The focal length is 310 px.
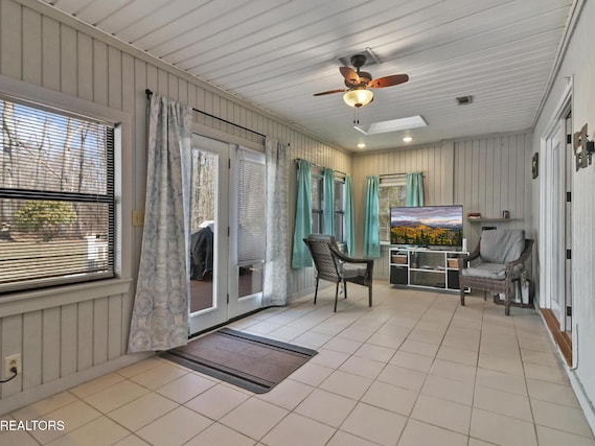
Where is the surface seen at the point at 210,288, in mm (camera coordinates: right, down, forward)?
(-944, 718, 3395)

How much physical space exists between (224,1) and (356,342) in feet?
9.50

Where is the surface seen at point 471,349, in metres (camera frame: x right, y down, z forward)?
(1.56, 1.14, 2.75)

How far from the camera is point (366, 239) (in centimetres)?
592

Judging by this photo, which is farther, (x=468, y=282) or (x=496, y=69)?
(x=468, y=282)

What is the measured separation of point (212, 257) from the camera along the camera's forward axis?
133 inches

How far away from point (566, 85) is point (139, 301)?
3.75 m

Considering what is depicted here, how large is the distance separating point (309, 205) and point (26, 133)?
126 inches

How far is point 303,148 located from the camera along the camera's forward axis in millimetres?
4745

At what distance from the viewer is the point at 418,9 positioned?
197 cm

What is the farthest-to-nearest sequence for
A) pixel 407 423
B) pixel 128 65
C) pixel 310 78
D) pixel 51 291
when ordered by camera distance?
1. pixel 310 78
2. pixel 128 65
3. pixel 51 291
4. pixel 407 423

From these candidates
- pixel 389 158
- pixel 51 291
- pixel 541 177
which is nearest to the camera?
pixel 51 291

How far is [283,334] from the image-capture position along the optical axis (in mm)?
3139

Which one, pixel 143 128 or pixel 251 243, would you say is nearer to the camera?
pixel 143 128

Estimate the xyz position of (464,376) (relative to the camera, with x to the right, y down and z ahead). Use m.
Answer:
(1.24, 1.14, 2.27)

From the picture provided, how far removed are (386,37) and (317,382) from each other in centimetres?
258

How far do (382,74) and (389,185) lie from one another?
3.23 metres

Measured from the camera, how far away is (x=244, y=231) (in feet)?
12.2

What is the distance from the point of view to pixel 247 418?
72.4 inches

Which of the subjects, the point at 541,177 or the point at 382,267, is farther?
the point at 382,267

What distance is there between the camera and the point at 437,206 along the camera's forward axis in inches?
198

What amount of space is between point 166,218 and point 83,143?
2.60 feet

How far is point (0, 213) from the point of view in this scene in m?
1.91
